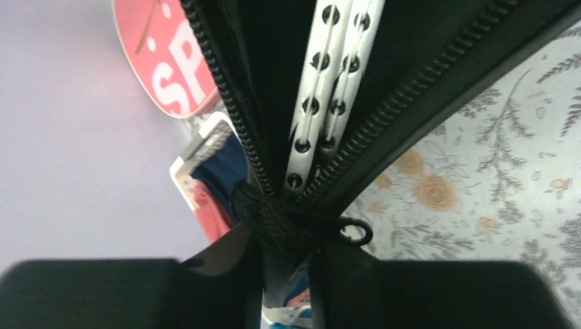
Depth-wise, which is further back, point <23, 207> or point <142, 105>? Point <142, 105>
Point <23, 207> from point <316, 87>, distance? 18.2 inches
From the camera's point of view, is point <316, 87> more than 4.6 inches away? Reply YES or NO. NO
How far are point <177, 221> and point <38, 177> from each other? 7.8 inches
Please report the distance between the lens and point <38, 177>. 15.5 inches
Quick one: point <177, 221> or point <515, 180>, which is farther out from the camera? Point <177, 221>
